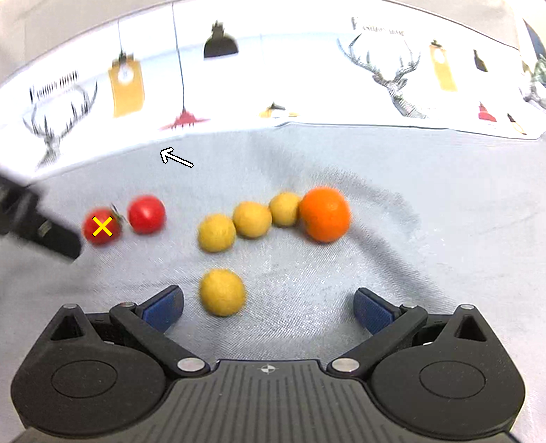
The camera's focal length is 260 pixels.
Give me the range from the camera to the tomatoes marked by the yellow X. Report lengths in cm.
16.8 cm
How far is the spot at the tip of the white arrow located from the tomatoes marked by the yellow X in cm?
13.4 cm
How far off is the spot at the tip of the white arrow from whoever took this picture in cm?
27.4 cm
